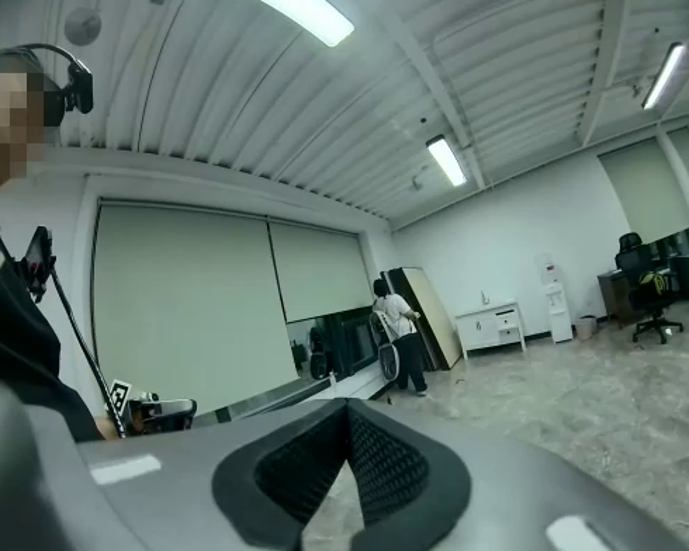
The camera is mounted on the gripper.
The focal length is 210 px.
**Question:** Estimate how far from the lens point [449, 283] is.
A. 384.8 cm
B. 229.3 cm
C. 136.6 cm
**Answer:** A. 384.8 cm

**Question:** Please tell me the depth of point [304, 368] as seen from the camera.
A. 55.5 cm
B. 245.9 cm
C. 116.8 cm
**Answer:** B. 245.9 cm

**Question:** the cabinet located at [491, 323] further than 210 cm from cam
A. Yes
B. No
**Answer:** A. Yes

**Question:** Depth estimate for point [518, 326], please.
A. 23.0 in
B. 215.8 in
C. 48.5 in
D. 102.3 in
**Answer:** D. 102.3 in

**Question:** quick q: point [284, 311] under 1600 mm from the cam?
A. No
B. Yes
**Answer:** A. No

